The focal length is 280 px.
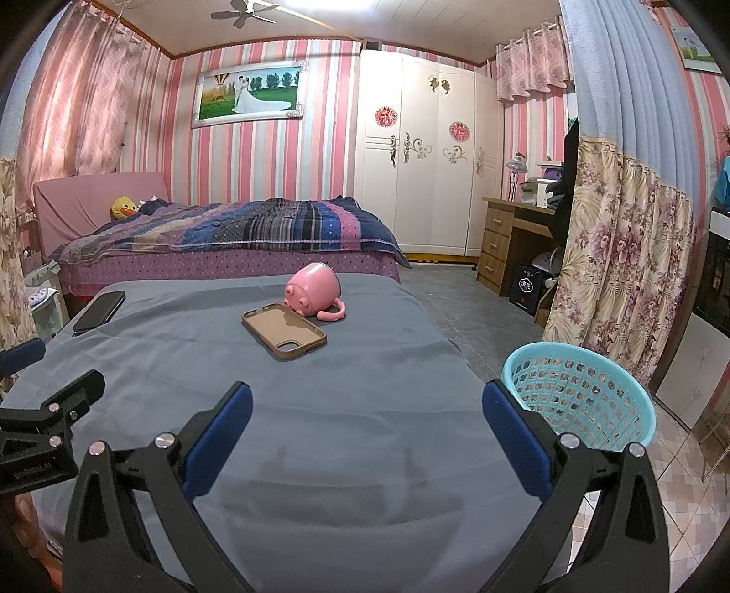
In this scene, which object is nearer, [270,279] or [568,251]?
[270,279]

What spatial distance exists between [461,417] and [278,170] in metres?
3.11

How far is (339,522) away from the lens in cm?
15.2

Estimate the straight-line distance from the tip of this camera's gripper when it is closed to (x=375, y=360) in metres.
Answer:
0.21

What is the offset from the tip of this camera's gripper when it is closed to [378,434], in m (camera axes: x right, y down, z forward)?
(0.011, 0.086, 0.106)

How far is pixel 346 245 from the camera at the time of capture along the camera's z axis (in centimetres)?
118.8

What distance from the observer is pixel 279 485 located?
0.578 ft

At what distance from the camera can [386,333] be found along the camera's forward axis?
401 mm

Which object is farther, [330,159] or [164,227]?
[330,159]

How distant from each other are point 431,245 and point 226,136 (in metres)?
2.57

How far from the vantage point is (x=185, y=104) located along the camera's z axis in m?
2.16

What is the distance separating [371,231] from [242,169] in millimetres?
2303

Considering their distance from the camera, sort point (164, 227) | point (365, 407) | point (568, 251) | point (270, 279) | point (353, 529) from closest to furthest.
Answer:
point (353, 529), point (365, 407), point (270, 279), point (568, 251), point (164, 227)

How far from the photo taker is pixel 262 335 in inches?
14.40

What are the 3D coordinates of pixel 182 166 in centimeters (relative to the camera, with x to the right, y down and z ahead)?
(-212.9, -153.7, 248.0)

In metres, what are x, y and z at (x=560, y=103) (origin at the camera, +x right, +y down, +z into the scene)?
(1.674, -1.686, 1.530)

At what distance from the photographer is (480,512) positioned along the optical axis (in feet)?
0.51

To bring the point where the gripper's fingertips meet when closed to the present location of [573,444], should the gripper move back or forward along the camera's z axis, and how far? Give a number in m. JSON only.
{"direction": "back", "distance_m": 0.073}

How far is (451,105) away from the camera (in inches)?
86.73

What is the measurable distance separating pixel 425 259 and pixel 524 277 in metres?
1.15

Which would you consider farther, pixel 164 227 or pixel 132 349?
pixel 164 227

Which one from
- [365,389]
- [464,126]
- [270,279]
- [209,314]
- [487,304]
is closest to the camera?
[365,389]

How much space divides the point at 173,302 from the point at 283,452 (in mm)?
361

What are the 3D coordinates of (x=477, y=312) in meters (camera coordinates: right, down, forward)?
(0.723, 0.087, 1.724)

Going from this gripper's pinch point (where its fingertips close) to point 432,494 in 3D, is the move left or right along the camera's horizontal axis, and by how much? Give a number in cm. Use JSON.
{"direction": "right", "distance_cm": 5.0}

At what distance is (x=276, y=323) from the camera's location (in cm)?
41.2

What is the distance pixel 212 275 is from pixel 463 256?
7.923ft
